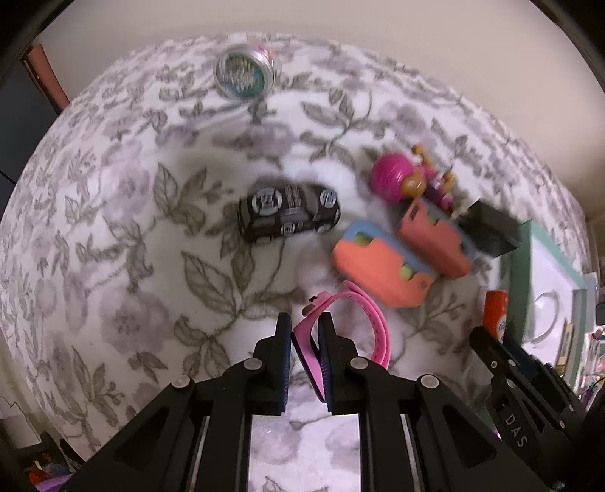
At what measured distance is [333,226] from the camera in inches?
6.54

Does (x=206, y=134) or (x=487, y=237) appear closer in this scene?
(x=487, y=237)

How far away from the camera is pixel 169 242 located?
0.161 metres

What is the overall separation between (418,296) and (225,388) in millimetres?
128

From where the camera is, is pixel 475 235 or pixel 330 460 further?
pixel 475 235

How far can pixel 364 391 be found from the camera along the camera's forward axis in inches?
2.57

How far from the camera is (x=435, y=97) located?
0.229 meters

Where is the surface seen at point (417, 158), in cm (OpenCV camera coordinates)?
(11.4, -10.0, 19.2)

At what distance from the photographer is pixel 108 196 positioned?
168 mm

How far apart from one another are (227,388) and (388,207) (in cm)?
16.9

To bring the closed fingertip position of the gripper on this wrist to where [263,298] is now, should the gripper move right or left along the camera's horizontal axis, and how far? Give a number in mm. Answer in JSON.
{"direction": "left", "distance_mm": 26}

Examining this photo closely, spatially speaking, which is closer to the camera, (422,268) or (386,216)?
(422,268)

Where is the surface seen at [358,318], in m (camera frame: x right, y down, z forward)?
(0.039, 0.040, 0.154)

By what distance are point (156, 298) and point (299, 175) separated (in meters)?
0.146

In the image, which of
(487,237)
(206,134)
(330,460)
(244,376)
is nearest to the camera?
(244,376)

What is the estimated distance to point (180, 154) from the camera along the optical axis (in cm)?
17.9

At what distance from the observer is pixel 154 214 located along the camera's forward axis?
0.545ft

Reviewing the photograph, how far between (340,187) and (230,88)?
16.8 centimetres

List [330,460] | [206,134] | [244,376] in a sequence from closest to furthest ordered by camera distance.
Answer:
[244,376]
[330,460]
[206,134]

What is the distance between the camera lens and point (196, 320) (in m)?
0.148

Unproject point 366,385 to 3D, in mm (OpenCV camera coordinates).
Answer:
(21, 40, 65)

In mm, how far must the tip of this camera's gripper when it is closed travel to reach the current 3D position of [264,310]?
33

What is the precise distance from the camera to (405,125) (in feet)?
0.671

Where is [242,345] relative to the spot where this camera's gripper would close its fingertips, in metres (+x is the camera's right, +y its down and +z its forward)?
(-0.039, 0.023, 0.015)

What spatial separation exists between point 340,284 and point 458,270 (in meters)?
0.095

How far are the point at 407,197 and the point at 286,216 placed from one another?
0.305 feet

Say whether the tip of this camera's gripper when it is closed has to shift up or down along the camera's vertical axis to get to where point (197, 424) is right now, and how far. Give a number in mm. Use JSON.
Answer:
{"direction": "down", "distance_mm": 19}
